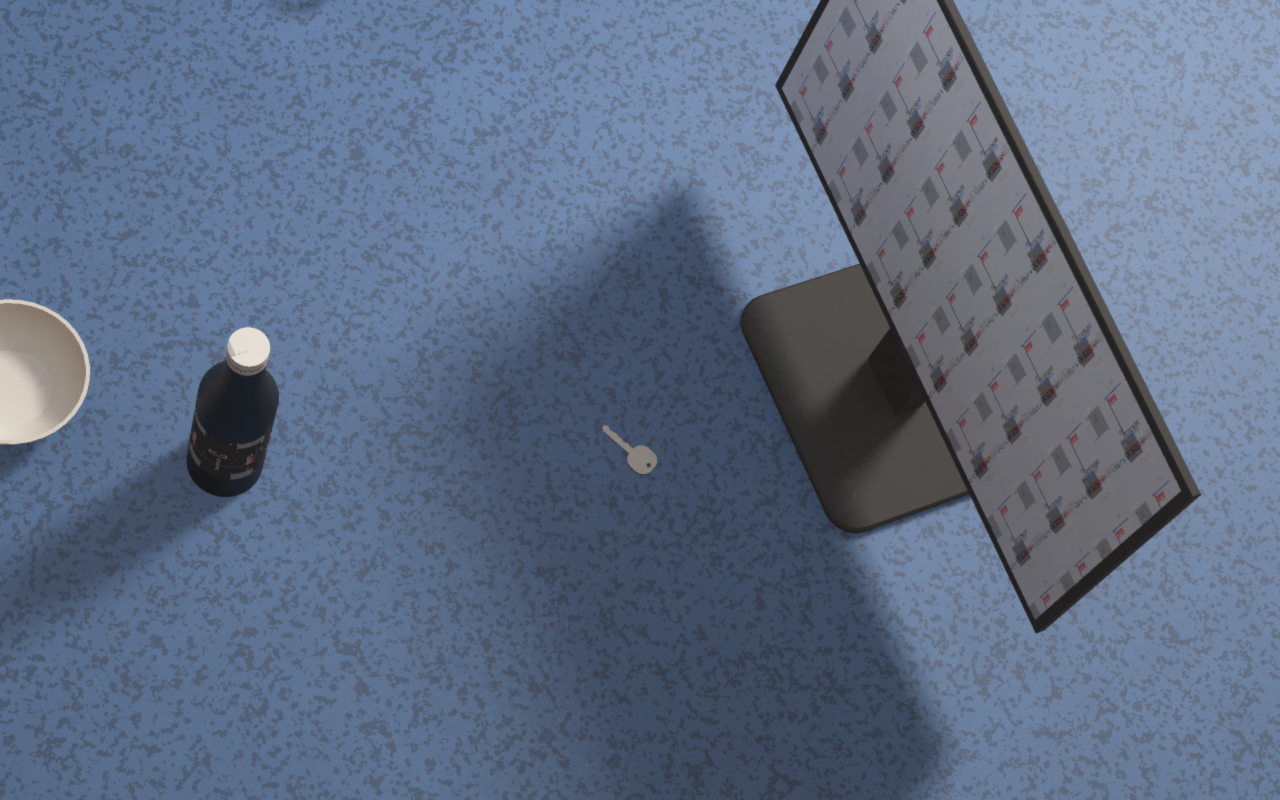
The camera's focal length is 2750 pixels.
> Tell me the distance between the bottle located at (233, 418) and pixel (957, 157). In m, please. Reply in plain English.
About 0.57 m apart.
> the depth at the key located at (634, 454) (m)? Reply in plain English.
I'd say 2.24 m.
> Checking: how far is the bottle located at (233, 418) from my camera right now (m)? Reply in plain English.
The bottle located at (233, 418) sits about 2.01 m away.
> In the actual world, the monitor located at (955, 318) is how far from the key located at (634, 454) (m)? Reply in plain English.
0.30 m
> Camera-to-monitor located at (955, 318) range (m)? Reply in plain English.
Roughly 2.11 m from the viewpoint.
> What's the distance from my viewpoint to pixel (876, 74) (m)? Reply in plain English.
It's about 2.11 m away.
> How far away from the viewer does pixel (907, 357) sit (m)? Reply in plain English.
About 2.21 m.
